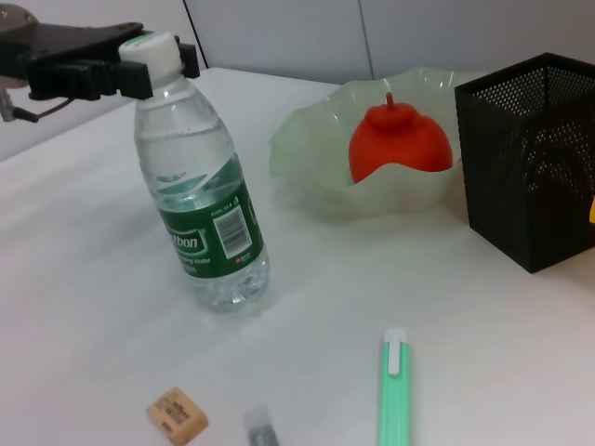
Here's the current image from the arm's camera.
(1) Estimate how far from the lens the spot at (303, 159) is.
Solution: 51.4 cm
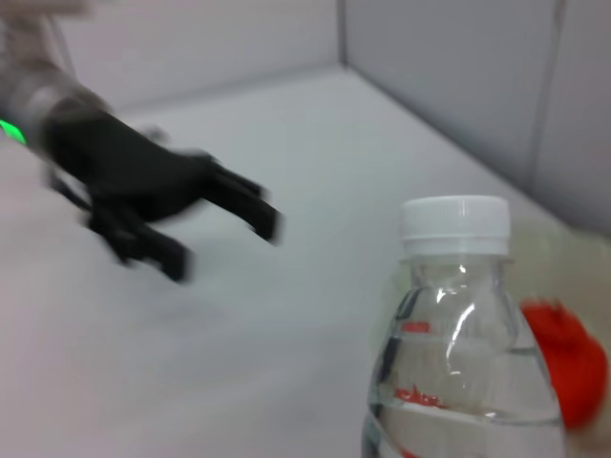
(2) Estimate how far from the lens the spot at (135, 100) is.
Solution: 82.1 cm
